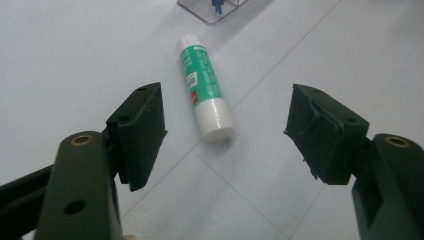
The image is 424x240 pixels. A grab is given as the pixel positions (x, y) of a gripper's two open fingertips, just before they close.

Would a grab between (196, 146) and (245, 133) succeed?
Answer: No

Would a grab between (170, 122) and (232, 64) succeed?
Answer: Yes

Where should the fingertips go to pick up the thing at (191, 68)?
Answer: [[175, 95], [228, 84]]

